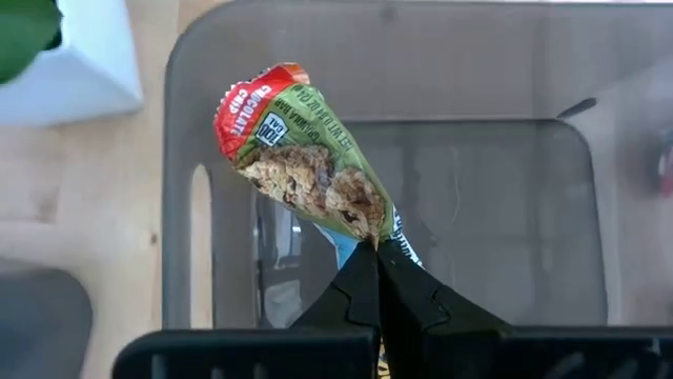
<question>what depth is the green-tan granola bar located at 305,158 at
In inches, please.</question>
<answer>4.2</answer>
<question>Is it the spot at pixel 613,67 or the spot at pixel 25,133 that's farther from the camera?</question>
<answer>spot at pixel 613,67</answer>
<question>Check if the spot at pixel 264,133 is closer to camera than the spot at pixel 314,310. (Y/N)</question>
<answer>N</answer>
